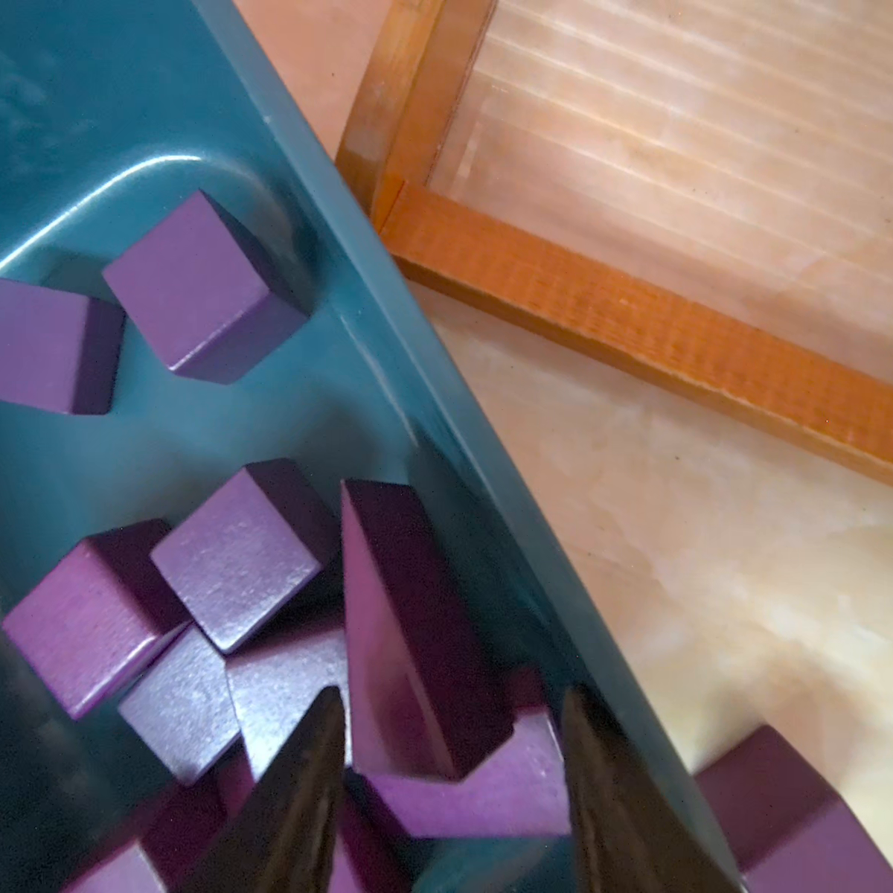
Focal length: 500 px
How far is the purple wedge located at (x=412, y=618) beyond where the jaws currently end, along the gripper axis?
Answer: Roughly 1.2 cm ahead of the tips.
